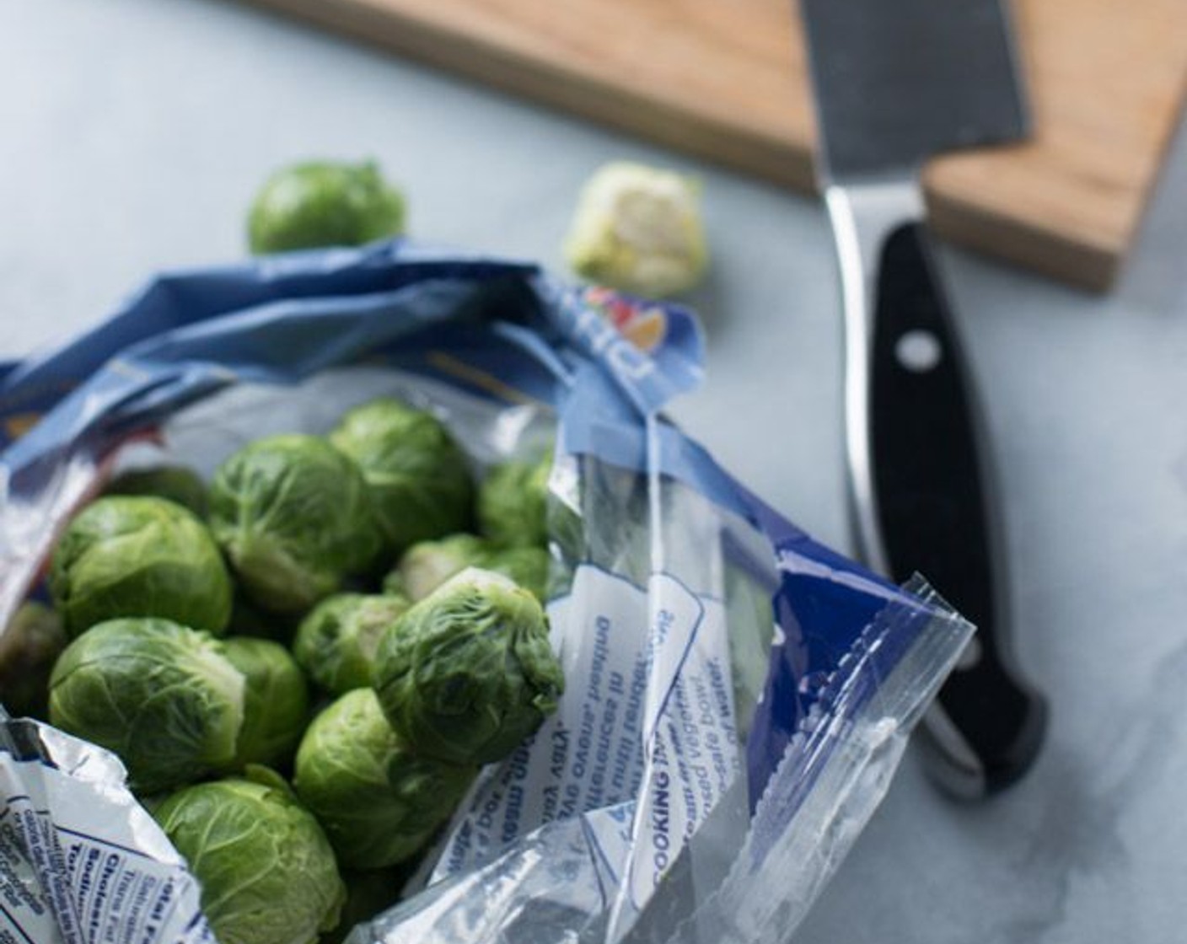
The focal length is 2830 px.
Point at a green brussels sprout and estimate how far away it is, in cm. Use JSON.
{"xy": [468, 670], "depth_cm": 51.3}
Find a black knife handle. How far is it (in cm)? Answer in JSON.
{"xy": [945, 502], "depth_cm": 61.0}
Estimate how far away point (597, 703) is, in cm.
53.1
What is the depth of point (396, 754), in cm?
53.2
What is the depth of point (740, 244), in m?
0.678
